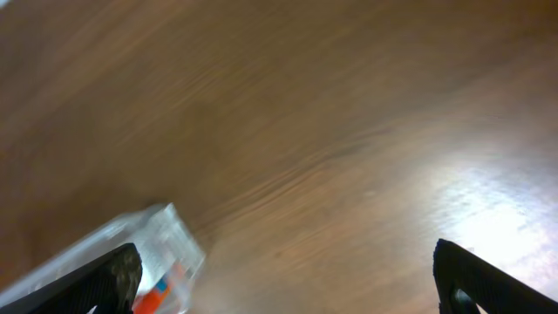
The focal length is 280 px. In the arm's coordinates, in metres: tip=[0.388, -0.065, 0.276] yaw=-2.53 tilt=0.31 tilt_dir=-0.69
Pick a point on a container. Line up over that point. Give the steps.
Container: pixel (152, 228)
Spot straight below the gripper: (296, 154)
Error right in the picture ~ -0.167 m
Error up in the picture ~ -0.082 m
Picture right, in the arm's axes = (cos(yaw), sin(yaw)) = (cos(-2.53), sin(-2.53)) = (-0.819, -0.574)
Picture up, in the arm's axes = (-sin(yaw), cos(yaw)) = (0.574, -0.819)
Move = error right * picture right + error up * picture up = -0.167 * (-0.819, -0.574) + (-0.082) * (0.574, -0.819) = (0.090, 0.163) m
Goal = tip + move = (0.388, -0.065) + (0.090, 0.163) = (0.478, 0.098) m
Length of the move = sqrt(0.090**2 + 0.163**2) = 0.186 m
Lined up already (within 0.02 m)? 0.186 >= 0.02, so no
